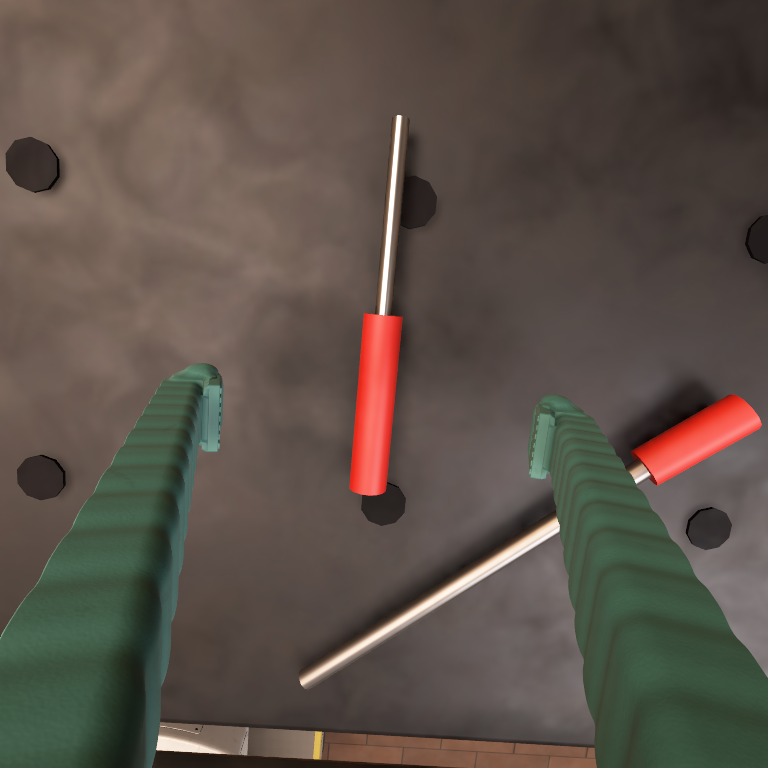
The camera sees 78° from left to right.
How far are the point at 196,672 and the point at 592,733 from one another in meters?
0.35

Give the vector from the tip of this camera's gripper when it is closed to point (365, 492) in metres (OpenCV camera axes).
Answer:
(-0.010, 0.059, 0.043)

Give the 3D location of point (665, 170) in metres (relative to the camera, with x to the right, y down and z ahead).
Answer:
(0.201, -0.153, 0.340)

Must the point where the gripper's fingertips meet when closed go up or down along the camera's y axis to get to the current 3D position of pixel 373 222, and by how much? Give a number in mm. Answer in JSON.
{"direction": "up", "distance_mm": 136}

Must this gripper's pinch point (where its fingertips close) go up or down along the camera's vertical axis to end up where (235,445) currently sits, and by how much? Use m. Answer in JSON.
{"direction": "down", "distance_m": 0.027}

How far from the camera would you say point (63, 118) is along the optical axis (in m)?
0.33

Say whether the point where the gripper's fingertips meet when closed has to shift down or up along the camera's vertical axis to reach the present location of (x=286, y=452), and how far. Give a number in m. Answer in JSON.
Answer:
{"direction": "down", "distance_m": 0.033}

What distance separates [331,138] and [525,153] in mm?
137

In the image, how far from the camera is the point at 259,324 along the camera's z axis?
35.1cm

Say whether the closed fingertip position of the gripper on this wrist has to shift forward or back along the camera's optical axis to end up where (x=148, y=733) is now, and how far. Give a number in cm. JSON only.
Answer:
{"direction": "back", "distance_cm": 22.4}

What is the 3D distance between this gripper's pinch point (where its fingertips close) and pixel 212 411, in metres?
0.10

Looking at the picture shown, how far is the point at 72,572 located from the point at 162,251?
11.90 inches

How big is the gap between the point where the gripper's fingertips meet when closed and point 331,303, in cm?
9.9

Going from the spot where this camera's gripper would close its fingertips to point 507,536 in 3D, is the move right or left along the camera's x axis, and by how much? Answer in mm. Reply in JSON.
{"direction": "right", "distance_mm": 103}

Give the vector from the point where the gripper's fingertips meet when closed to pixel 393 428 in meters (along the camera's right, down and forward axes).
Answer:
(0.011, 0.014, 0.064)

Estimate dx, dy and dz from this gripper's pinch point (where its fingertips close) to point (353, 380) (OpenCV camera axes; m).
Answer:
(-0.019, -0.023, 0.057)

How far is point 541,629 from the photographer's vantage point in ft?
1.30

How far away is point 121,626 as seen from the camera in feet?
0.25

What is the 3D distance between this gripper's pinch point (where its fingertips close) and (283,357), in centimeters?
9.8

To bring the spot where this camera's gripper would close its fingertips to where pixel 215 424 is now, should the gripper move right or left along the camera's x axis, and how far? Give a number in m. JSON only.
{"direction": "left", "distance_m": 0.088}
